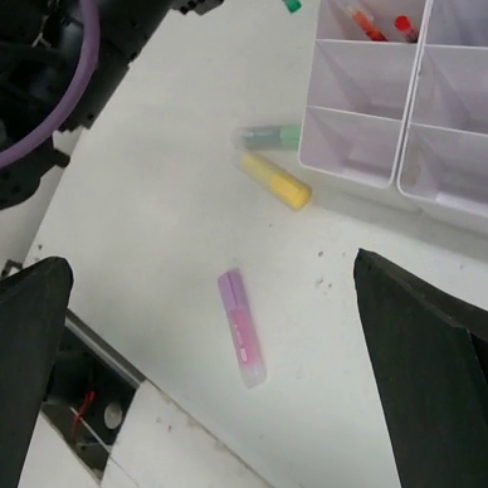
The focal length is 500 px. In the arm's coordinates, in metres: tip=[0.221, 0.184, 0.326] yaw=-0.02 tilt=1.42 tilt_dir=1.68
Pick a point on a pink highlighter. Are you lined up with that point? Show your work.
Pink highlighter: at (230, 282)
Going straight down, the gripper lands at: (485, 381)
Error right in the picture ≈ -0.219 m
Error up in the picture ≈ 0.120 m
Picture right, in the arm's axes = (cos(yaw), sin(yaw)) = (cos(-0.02), sin(-0.02)) = (1.000, -0.020)
Picture up, in the arm's axes = (-sin(yaw), cos(yaw)) = (0.020, 1.000)
Move = error right × picture right + error up × picture up = -0.219 × (1.000, -0.020) + 0.120 × (0.020, 1.000) = (-0.217, 0.124) m
New position = tip + move = (0.221, 0.184) + (-0.217, 0.124) = (0.004, 0.308) m
Distance to move = √((-0.217)² + 0.124²) = 0.250 m
Lined up (within 0.02 m)? 0.250 ≥ 0.02, so no
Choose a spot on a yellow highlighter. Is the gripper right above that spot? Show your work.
Yellow highlighter: at (264, 171)
Going straight down, the gripper lands at: (485, 381)
Error right in the picture ≈ -0.164 m
Error up in the picture ≈ 0.230 m
Picture right, in the arm's axes = (cos(yaw), sin(yaw)) = (cos(-0.02), sin(-0.02)) = (1.000, -0.020)
Picture up, in the arm's axes = (-sin(yaw), cos(yaw)) = (0.020, 1.000)
Move = error right × picture right + error up × picture up = -0.164 × (1.000, -0.020) + 0.230 × (0.020, 1.000) = (-0.159, 0.233) m
New position = tip + move = (0.221, 0.184) + (-0.159, 0.233) = (0.062, 0.417) m
Distance to move = √((-0.159)² + 0.233²) = 0.282 m
Lined up (within 0.02 m)? 0.282 ≥ 0.02, so no
